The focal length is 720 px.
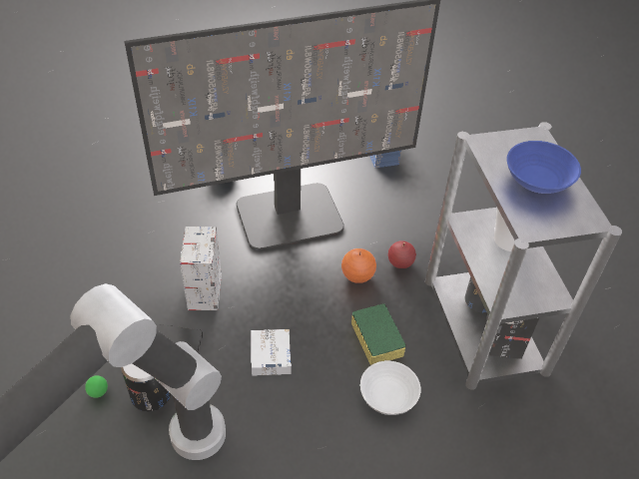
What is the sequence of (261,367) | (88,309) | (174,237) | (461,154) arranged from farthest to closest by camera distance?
(174,237), (261,367), (461,154), (88,309)

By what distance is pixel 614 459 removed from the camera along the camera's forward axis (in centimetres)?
126.4

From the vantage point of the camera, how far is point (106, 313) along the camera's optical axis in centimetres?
87.7

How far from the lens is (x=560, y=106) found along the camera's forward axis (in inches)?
76.84

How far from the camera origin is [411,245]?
1524 mm

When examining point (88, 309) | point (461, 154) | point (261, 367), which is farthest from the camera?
point (261, 367)

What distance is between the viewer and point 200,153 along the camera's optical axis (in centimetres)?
142.0

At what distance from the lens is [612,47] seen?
7.073ft

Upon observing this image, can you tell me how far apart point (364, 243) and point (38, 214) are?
74.2 cm

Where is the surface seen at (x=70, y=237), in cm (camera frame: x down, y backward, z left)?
(-0.6, -157.6, 54.9)

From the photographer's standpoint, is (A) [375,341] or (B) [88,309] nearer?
(B) [88,309]

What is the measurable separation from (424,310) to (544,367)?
25.5cm

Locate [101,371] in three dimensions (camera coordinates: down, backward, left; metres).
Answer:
(0.250, -1.349, 0.412)

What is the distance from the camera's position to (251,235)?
5.195 feet

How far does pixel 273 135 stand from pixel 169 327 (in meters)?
0.435

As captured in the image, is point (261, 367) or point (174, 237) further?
point (174, 237)

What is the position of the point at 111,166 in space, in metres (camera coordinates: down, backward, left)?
(-0.178, -1.736, 0.505)

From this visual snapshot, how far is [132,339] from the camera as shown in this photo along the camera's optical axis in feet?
2.908

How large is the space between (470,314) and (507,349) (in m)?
0.115

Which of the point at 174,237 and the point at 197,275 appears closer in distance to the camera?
the point at 197,275

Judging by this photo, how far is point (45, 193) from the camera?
1666mm

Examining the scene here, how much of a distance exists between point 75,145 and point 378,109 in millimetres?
793

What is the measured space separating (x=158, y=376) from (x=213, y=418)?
261 millimetres
